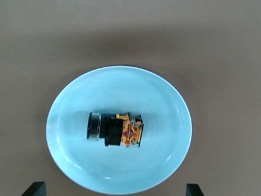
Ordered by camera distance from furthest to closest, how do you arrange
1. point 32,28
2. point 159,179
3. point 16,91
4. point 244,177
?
point 244,177 → point 159,179 → point 16,91 → point 32,28

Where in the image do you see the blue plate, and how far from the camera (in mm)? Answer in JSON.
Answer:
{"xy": [68, 157], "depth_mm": 322}

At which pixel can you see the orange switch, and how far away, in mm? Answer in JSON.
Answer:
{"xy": [117, 129], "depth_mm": 286}

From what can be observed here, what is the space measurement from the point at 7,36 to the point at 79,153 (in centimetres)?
17.1

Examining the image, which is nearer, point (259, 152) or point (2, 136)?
point (2, 136)

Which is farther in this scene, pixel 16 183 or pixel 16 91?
pixel 16 183

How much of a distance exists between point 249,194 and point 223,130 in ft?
0.434

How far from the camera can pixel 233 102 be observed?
0.315 m

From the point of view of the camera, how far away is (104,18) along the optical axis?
27.1cm

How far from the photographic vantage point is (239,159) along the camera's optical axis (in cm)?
34.7

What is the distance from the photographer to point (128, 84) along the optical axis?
299 millimetres

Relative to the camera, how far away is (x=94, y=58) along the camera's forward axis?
0.940 ft

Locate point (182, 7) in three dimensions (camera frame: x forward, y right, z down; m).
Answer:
(0.271, 0.059, -0.103)

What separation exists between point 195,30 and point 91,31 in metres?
0.122

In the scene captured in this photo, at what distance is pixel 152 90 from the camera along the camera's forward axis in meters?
0.302

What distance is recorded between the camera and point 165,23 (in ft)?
0.907

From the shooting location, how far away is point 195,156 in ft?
1.120

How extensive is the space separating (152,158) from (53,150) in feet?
0.444

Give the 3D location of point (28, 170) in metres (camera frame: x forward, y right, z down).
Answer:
(0.334, -0.144, 0.103)
